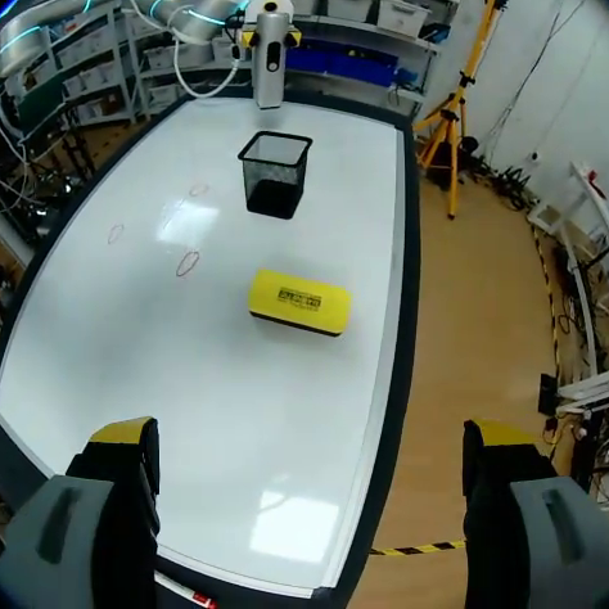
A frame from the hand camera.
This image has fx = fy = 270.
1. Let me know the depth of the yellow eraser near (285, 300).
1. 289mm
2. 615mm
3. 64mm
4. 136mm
1
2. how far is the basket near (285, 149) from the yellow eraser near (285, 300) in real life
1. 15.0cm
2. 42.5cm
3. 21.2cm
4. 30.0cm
3
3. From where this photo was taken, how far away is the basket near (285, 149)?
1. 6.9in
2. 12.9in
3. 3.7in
2
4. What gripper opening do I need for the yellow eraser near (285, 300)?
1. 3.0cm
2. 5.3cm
2
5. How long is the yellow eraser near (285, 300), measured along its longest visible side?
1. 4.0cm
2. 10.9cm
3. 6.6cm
2
